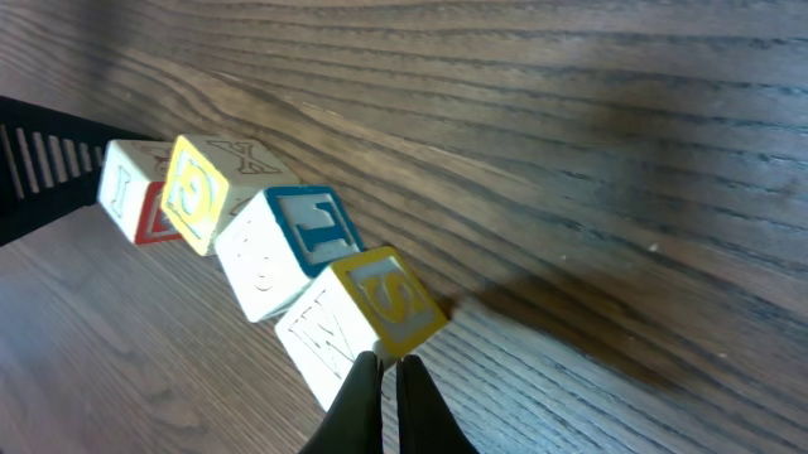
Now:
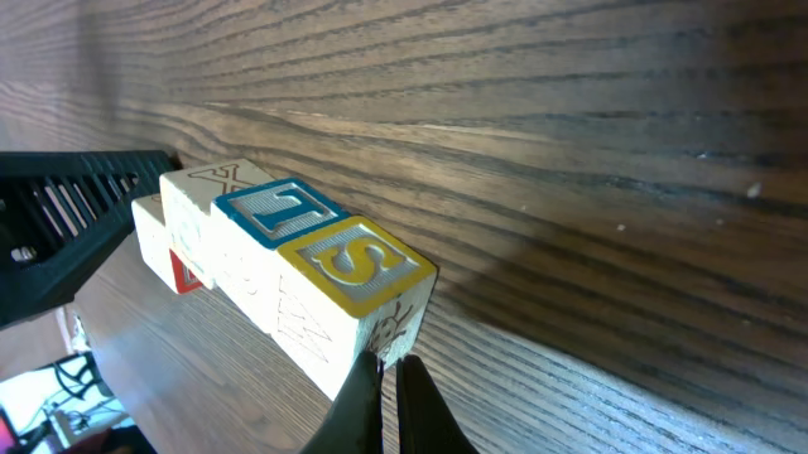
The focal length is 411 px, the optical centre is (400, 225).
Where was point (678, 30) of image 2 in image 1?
[629, 131]
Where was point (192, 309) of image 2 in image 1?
[115, 267]
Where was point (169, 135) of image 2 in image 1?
[156, 89]
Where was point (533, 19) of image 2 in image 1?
[537, 93]
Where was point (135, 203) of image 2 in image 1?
[114, 144]
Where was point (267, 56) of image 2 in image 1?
[297, 50]
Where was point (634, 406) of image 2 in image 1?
[542, 397]
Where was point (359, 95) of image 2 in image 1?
[378, 107]
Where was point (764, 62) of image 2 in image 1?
[674, 166]
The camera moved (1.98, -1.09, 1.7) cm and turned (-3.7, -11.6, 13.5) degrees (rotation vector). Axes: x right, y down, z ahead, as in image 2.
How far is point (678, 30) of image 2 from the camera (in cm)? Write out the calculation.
Same point in image 1: (629, 131)
Lens distortion: small
Corrected for the turn = (629, 131) rotated by (3.7, 11.6, -13.5) degrees = (722, 16)
Parallax in x = 722 − 678 = 44 px
Pixels from centre = 722 − 400 = 322 px
Depth = (focal length × move right − pixels from centre × move ahead) / parallax = (411 × 1.98 − 322 × 1.7) / 44 = (813.78 − 547.4) / 44 = 266.38 / 44 = 6.1 cm
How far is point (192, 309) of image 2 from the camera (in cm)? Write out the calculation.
Same point in image 1: (115, 267)
Lens distortion: small
Corrected for the turn = (115, 267) rotated by (3.7, 11.6, -13.5) degrees = (238, 286)
Parallax in x = 238 − 192 = 46 px
Pixels from centre = 238 − 400 = -162 px
Depth = (focal length × move right − pixels from centre × move ahead) / parallax = (411 × 1.98 − (-162) × 1.7) / 46 = (813.78 − (-275.4)) / 46 = 1089.18 / 46 = 23.7 cm
